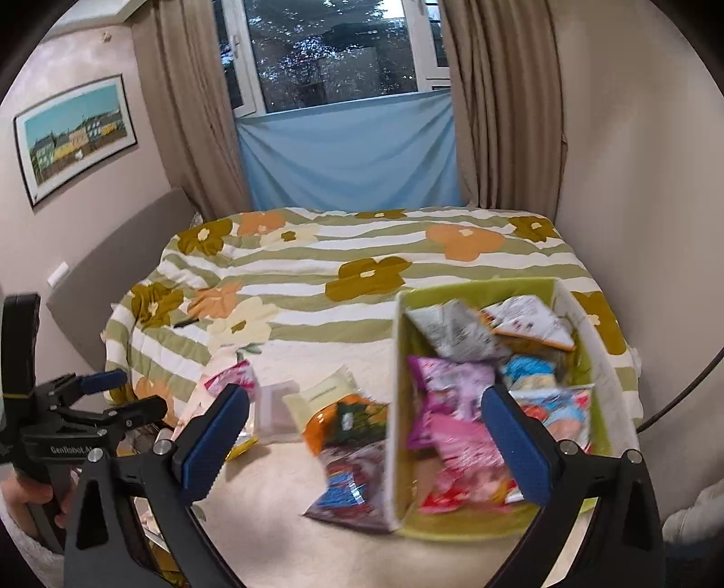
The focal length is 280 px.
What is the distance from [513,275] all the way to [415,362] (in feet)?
2.219

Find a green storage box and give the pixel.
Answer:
(471, 524)

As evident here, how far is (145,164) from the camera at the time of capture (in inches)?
42.19

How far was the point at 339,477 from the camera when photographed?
24.9cm

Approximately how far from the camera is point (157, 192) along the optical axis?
3.992 ft

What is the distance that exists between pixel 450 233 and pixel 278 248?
2.264ft

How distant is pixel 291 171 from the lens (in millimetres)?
1440

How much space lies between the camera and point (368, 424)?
0.331 metres

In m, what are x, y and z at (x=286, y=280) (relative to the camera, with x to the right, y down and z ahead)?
(-0.283, -0.107, 0.980)

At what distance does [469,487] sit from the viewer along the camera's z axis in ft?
0.722

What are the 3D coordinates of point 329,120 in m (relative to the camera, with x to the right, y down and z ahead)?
(-0.185, -1.006, 1.218)

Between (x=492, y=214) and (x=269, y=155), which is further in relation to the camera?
(x=269, y=155)

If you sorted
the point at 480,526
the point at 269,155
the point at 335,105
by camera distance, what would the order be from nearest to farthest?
the point at 480,526 → the point at 335,105 → the point at 269,155

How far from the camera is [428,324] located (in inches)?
13.82

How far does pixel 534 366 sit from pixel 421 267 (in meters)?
0.648

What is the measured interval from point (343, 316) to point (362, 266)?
0.235 meters

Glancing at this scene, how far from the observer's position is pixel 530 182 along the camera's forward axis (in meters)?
1.145

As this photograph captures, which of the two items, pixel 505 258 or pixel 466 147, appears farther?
pixel 466 147
